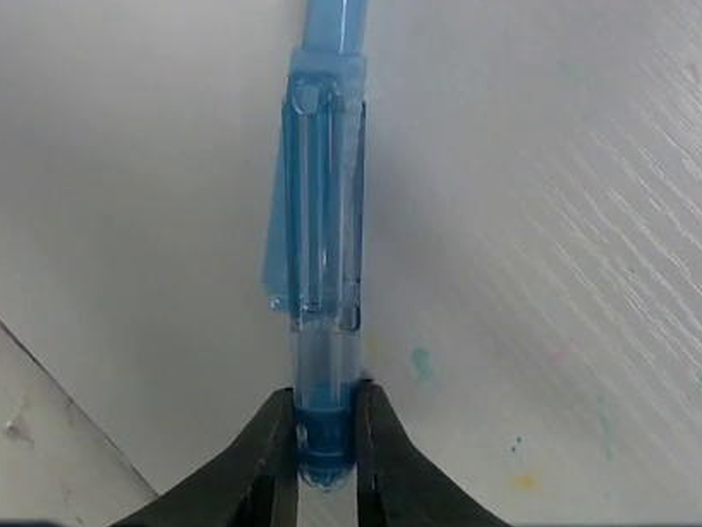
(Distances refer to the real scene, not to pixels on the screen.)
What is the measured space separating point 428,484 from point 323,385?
0.155 feet

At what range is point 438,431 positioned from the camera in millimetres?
147

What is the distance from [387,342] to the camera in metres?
0.147

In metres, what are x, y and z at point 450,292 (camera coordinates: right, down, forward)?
(0.021, 0.006, 0.142)

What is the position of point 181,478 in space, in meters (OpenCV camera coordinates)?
(-0.042, 0.053, 0.164)

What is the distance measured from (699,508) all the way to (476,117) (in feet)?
0.305

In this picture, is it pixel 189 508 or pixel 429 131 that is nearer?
pixel 189 508

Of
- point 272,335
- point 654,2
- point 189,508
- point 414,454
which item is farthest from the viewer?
point 272,335

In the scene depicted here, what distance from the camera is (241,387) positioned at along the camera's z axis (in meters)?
0.157

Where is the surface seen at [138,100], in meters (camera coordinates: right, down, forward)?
(-0.047, -0.036, 0.153)

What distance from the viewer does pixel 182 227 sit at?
15.4cm

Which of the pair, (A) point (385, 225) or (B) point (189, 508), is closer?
(B) point (189, 508)

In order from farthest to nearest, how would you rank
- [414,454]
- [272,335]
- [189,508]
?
[272,335] > [414,454] > [189,508]

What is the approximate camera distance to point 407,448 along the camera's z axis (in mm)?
104

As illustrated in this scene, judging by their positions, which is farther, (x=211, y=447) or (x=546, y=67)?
(x=211, y=447)

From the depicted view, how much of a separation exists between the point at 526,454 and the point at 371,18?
96mm

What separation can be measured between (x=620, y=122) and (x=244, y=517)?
0.100 metres

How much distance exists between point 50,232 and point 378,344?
0.272 ft

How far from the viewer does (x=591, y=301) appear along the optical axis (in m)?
0.136

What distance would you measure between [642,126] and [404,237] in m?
0.050

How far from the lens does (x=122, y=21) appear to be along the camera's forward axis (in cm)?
15.1

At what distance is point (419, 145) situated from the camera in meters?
0.140

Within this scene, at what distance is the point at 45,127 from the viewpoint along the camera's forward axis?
15.9 centimetres
